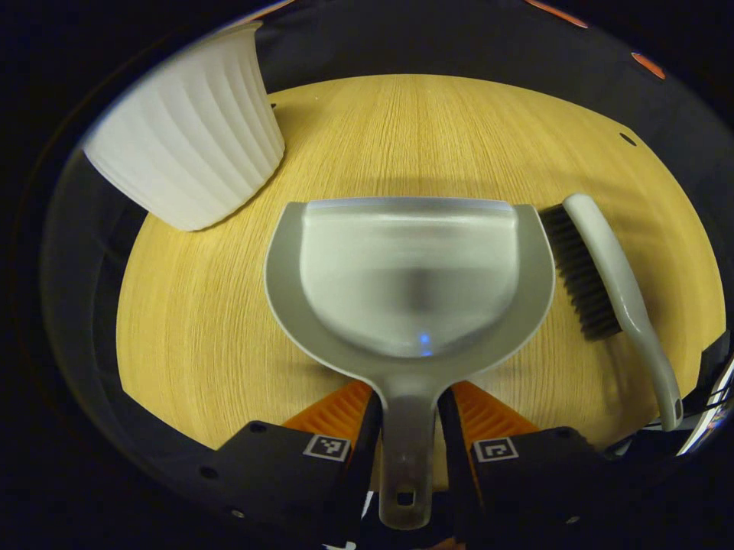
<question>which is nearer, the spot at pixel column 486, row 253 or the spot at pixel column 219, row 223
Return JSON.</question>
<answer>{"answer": "spot at pixel column 486, row 253"}</answer>
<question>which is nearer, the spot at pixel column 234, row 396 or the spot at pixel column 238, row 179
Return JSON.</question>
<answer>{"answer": "spot at pixel column 234, row 396"}</answer>
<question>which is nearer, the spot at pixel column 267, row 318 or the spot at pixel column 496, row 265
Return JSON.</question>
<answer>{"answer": "spot at pixel column 496, row 265"}</answer>
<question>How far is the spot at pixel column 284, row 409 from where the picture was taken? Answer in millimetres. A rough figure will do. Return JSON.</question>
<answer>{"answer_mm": 169}</answer>
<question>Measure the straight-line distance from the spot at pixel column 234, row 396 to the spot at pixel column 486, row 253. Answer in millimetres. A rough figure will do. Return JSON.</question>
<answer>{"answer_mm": 264}</answer>
